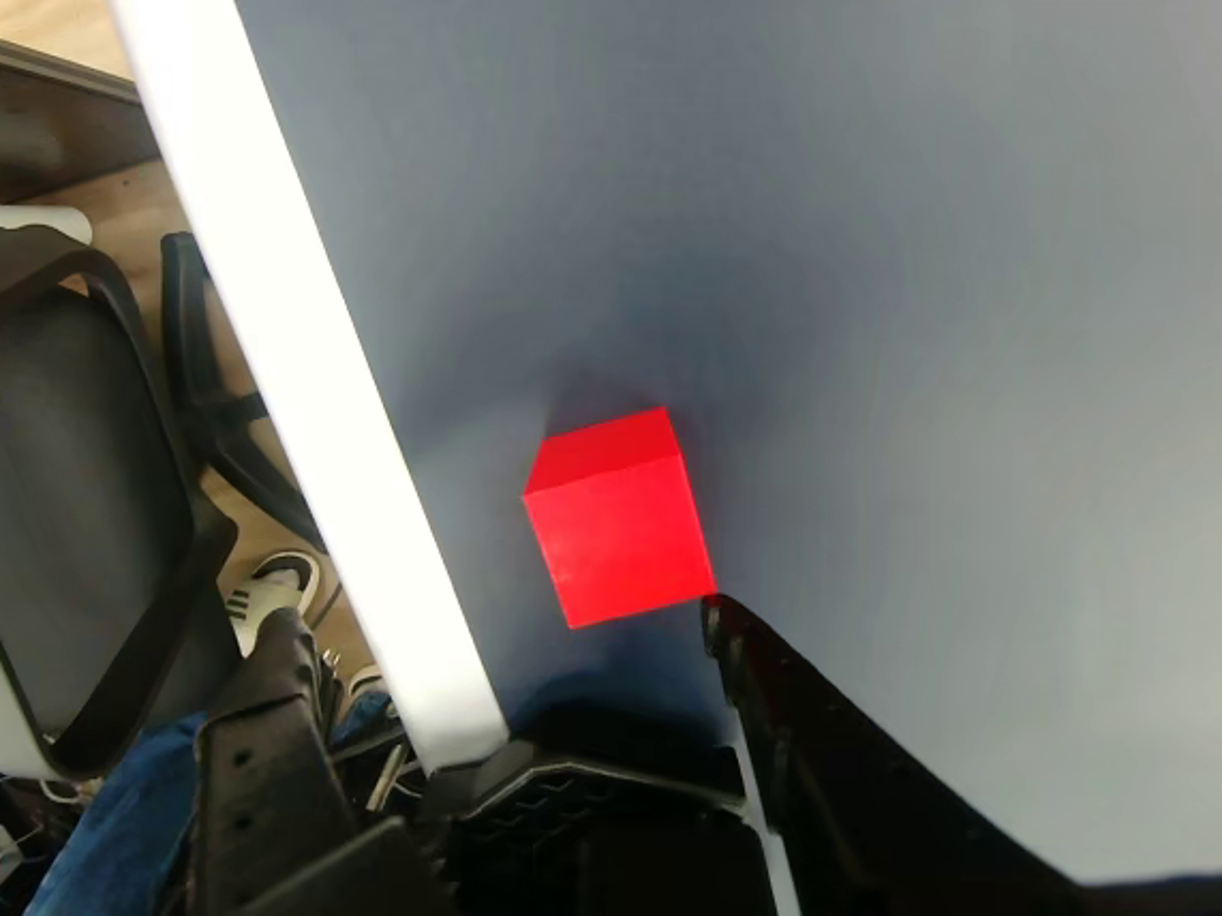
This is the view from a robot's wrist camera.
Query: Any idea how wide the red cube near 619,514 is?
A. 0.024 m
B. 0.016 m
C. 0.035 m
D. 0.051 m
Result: C
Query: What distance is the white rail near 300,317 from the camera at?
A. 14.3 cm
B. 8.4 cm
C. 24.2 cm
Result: A
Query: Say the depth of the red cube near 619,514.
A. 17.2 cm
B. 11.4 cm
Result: B
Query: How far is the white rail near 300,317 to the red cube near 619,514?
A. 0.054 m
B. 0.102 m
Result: B
